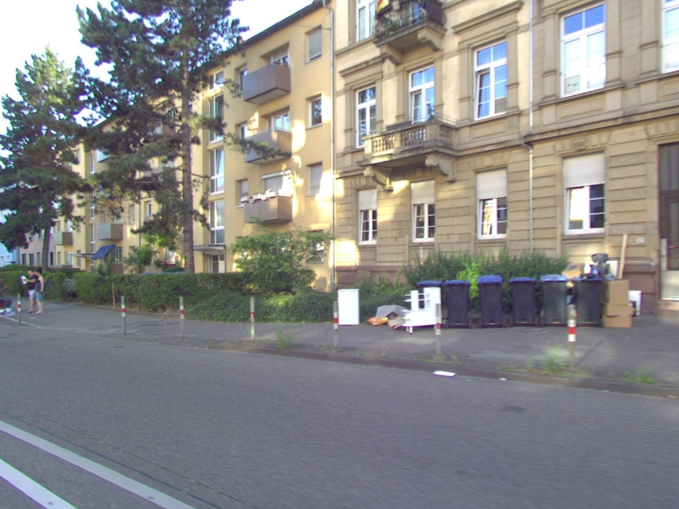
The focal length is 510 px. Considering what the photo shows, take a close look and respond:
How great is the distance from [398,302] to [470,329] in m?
2.40

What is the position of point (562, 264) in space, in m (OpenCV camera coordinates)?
(5.29, 0.23, 12.07)

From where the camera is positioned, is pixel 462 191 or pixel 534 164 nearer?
pixel 534 164

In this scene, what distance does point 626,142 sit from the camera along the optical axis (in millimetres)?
12646

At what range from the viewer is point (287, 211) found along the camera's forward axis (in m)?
22.0

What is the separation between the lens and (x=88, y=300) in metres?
19.8

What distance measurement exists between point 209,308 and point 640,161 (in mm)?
12079

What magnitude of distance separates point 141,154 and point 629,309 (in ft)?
53.4

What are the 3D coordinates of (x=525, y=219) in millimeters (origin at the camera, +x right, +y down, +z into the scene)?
(5374, -990, 14768)

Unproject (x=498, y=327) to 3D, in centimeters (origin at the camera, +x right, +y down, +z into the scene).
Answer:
(351, 158, 1121)

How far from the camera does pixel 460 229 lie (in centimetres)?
1628

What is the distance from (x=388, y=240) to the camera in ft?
60.4

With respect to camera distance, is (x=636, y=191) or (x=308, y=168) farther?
(x=308, y=168)

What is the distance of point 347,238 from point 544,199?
791 cm

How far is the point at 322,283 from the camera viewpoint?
68.3ft

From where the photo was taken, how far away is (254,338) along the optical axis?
10338mm

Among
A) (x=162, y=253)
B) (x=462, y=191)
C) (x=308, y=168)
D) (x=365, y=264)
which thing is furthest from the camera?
(x=162, y=253)

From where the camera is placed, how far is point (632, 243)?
12580 mm

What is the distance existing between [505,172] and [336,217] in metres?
7.14

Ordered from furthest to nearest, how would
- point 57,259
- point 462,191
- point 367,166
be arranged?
1. point 57,259
2. point 367,166
3. point 462,191

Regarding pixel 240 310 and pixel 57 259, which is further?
pixel 57 259

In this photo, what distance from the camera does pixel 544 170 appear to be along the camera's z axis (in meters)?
14.1

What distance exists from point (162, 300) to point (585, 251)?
12146 mm
